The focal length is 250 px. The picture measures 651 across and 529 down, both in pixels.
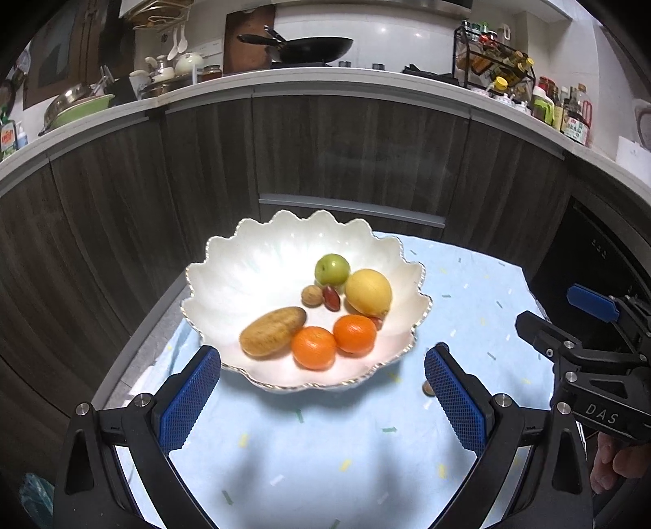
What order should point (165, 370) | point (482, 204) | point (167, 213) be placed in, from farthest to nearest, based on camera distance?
point (167, 213) > point (482, 204) > point (165, 370)

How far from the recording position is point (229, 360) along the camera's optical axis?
8.52 inches

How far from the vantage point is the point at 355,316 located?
0.263 m

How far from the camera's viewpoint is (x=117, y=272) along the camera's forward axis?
23.86 inches

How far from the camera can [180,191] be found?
2.583 feet

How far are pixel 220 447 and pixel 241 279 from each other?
22.0 cm

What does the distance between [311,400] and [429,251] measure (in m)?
0.344

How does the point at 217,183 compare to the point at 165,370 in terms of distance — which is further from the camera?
the point at 217,183

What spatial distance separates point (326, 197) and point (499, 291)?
0.533 m

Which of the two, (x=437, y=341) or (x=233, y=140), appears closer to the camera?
(x=437, y=341)

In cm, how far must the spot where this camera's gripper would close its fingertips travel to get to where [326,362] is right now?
12.0

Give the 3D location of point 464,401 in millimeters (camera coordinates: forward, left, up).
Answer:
(69, -49, -43)

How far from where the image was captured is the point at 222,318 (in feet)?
0.907

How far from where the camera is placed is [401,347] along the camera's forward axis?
215 millimetres

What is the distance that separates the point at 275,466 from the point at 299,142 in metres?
0.701

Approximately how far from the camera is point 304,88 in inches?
20.23

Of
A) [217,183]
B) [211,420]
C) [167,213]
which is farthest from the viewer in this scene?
[167,213]

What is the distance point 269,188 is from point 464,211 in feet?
1.953

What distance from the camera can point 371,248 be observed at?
361 mm

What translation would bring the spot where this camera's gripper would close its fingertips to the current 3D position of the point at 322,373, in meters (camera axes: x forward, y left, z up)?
(0.113, 0.001, -0.064)

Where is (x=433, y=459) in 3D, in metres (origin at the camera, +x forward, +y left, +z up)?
(0.177, -0.107, -0.176)

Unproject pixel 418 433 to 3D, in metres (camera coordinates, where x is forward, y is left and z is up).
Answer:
(0.202, -0.096, -0.156)

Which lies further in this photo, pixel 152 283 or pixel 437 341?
pixel 152 283

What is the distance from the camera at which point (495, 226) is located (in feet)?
2.092

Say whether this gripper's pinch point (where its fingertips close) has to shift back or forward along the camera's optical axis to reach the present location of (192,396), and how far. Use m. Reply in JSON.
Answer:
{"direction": "back", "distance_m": 0.053}

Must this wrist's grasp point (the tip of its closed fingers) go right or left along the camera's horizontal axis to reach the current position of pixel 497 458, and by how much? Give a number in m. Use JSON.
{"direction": "right", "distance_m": 0.046}

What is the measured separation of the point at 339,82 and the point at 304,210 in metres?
0.399
